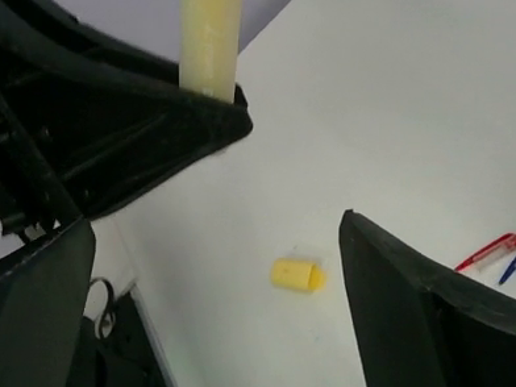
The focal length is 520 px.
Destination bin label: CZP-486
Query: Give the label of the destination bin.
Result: CZP-486
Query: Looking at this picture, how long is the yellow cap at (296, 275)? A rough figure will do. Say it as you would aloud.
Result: Four centimetres
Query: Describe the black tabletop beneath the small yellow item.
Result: The surface beneath the small yellow item is not black; it is plain and white.
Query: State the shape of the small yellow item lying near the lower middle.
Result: It is a short cylinder lying on its side.
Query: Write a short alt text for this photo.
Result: A black gripper above a white surface with a small yellow cylinder and red and blue pen-like items on it.
